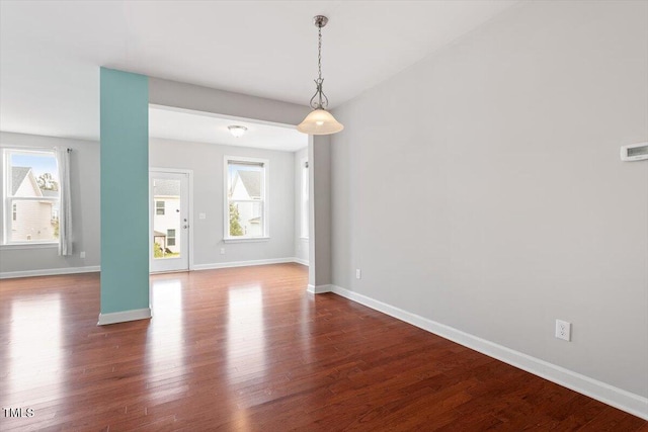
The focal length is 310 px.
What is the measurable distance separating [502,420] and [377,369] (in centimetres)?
88

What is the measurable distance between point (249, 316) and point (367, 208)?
1992 mm

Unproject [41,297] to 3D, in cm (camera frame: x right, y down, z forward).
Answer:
(-415, 120, 460)

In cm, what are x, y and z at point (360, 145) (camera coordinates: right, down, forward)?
(50, -96, 424)

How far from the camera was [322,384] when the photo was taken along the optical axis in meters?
2.22

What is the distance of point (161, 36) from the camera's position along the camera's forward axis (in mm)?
2898

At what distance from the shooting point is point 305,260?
24.9 ft

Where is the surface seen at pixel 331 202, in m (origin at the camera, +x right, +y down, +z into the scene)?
(0.12, -0.20, 4.86)

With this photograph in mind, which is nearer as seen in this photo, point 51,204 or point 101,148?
point 101,148

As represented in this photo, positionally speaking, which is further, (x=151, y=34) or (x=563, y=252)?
(x=151, y=34)

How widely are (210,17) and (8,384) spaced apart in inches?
125

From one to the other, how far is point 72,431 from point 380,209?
3.30 m

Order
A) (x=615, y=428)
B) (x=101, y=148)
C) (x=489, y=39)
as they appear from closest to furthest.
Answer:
(x=615, y=428) → (x=489, y=39) → (x=101, y=148)

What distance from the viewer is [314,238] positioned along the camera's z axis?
188 inches

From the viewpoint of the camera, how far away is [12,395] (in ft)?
6.93

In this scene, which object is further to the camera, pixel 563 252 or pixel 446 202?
pixel 446 202

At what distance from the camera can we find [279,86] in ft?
13.1

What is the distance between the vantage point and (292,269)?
22.4ft

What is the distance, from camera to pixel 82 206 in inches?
261

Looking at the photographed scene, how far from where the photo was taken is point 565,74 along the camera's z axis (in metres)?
2.21

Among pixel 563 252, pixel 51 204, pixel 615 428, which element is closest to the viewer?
pixel 615 428

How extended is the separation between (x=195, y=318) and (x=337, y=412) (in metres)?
2.37

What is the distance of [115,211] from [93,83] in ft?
5.79
